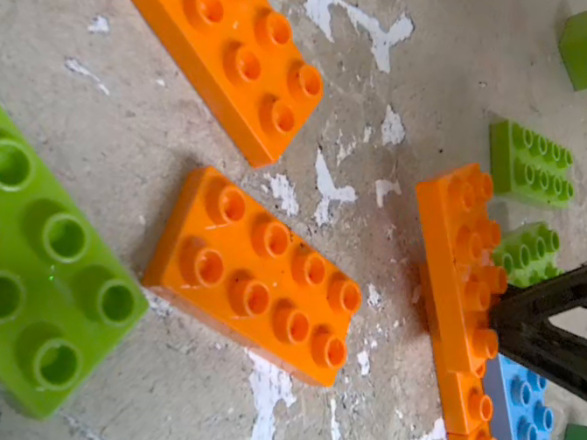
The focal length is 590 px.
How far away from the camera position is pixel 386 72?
221 mm

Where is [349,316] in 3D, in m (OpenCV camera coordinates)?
(0.017, 0.027, 0.175)

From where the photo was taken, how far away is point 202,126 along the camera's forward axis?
0.159 meters

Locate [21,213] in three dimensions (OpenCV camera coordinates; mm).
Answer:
(-51, -1, 113)

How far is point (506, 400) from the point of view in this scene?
0.724 ft

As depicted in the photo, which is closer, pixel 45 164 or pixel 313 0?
pixel 45 164

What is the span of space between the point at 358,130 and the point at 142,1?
0.283ft

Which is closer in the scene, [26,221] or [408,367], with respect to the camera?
[26,221]

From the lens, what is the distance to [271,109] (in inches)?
6.22

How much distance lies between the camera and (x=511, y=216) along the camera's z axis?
0.925 ft

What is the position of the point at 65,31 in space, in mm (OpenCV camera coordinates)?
(-51, -39, 136)

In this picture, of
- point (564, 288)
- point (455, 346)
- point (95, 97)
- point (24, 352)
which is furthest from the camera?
point (455, 346)

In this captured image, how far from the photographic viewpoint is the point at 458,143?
253 millimetres

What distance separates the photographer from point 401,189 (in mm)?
220

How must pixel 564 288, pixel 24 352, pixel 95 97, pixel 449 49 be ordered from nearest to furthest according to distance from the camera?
pixel 24 352 → pixel 95 97 → pixel 564 288 → pixel 449 49

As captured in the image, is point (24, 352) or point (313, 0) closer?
point (24, 352)

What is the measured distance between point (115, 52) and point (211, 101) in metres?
0.027

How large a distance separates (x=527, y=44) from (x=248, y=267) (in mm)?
236

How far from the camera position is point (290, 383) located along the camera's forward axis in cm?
17.0

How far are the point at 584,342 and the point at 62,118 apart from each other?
0.554 feet

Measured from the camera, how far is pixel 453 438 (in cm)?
22.1

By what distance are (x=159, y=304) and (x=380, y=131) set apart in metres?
0.107

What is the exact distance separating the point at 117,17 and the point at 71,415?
0.087 meters
